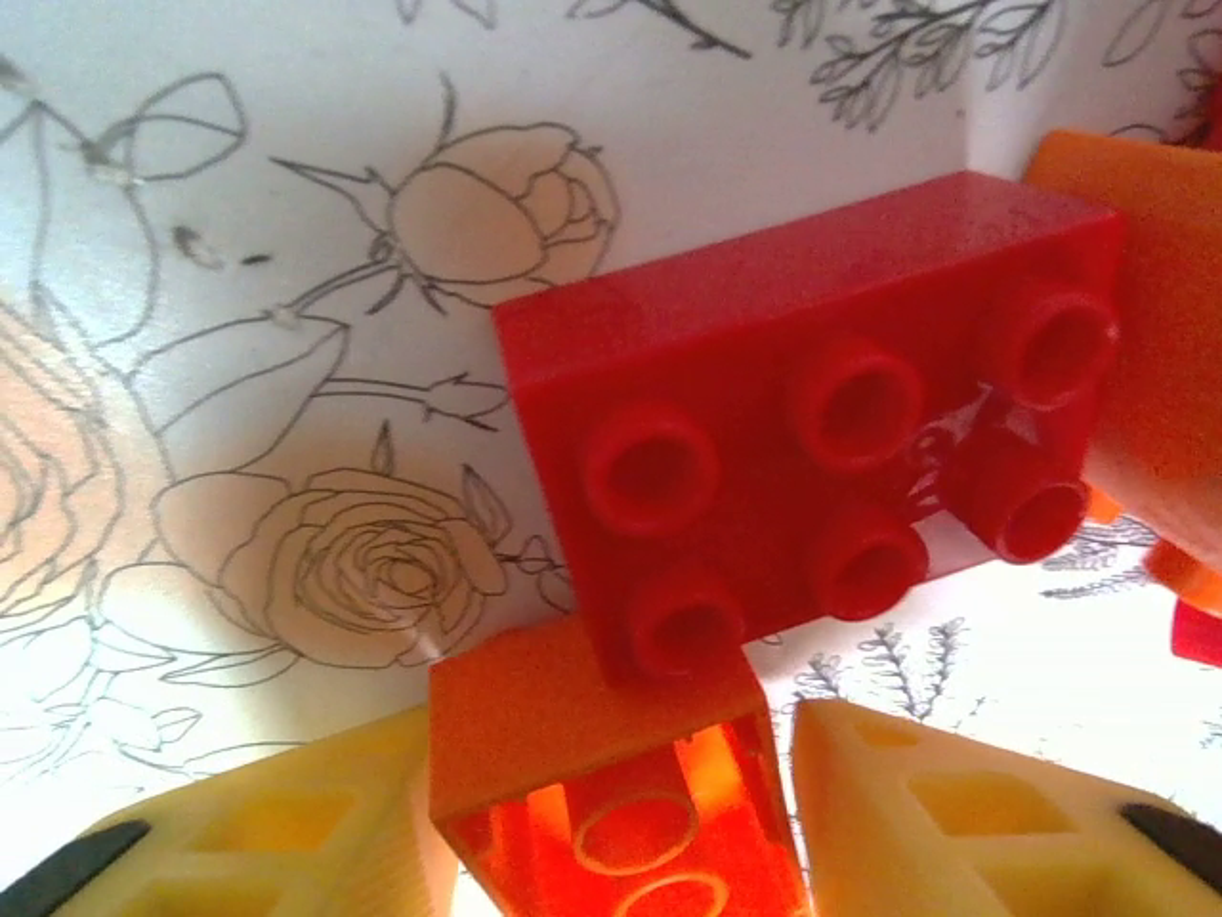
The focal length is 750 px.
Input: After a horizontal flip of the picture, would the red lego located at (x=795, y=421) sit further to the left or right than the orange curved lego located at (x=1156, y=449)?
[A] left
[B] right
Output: B
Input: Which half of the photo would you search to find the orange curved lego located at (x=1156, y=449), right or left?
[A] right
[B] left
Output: A
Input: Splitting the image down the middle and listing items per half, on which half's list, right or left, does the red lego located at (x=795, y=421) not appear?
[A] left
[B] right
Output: A
